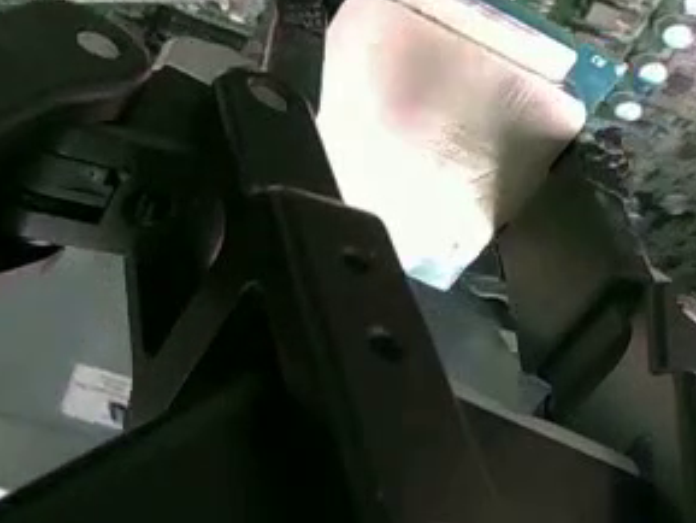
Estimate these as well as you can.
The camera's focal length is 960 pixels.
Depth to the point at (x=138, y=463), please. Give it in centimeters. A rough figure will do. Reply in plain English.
Measured from the camera, the point at (x=138, y=463) is 7 centimeters away.
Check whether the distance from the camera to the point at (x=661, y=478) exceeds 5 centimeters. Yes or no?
Yes.
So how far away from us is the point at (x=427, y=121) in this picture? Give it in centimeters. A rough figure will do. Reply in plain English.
The z-distance from the camera to the point at (x=427, y=121) is 15 centimeters.
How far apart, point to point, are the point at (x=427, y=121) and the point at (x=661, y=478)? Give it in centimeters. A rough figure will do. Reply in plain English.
As the crow flies, the point at (x=427, y=121) to the point at (x=661, y=478) is 7 centimeters.
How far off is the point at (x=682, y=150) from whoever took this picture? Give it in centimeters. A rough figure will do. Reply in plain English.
The depth of the point at (x=682, y=150) is 31 centimeters.
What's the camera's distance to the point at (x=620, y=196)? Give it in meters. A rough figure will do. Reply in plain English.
The estimated depth of the point at (x=620, y=196) from the camera is 0.14 meters.
